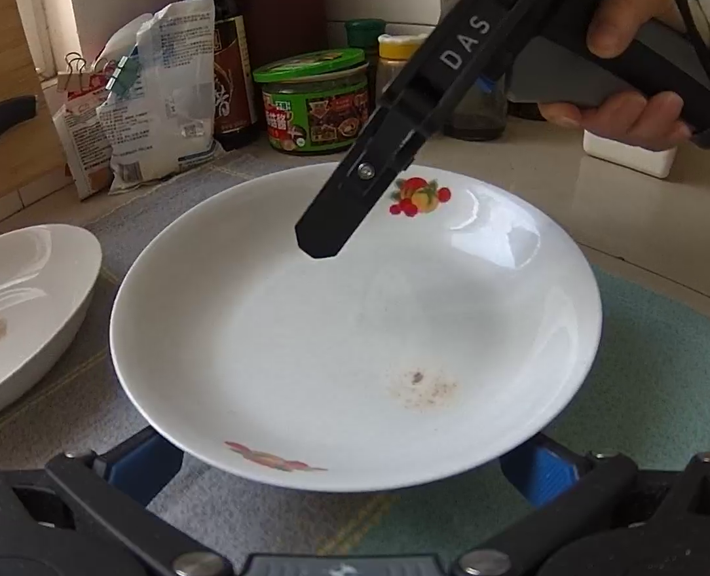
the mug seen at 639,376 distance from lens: not visible
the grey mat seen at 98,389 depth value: 21cm
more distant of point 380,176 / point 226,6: point 226,6
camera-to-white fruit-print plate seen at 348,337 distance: 19cm
